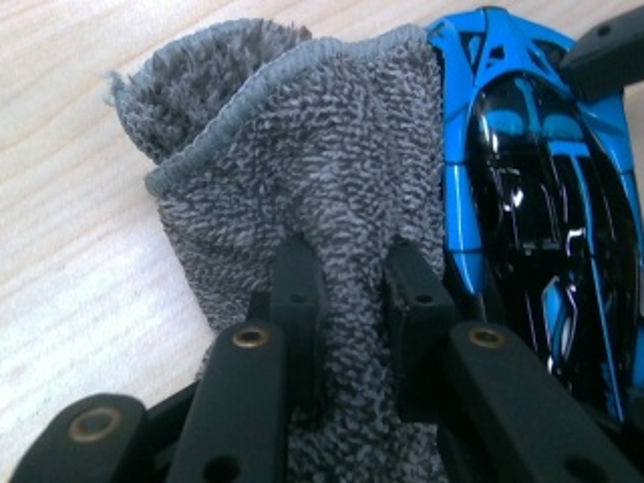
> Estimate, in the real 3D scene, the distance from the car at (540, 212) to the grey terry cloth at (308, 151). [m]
0.063
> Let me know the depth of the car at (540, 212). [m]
0.111
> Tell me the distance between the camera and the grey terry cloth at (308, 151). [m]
0.087
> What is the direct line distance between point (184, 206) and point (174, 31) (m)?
0.083
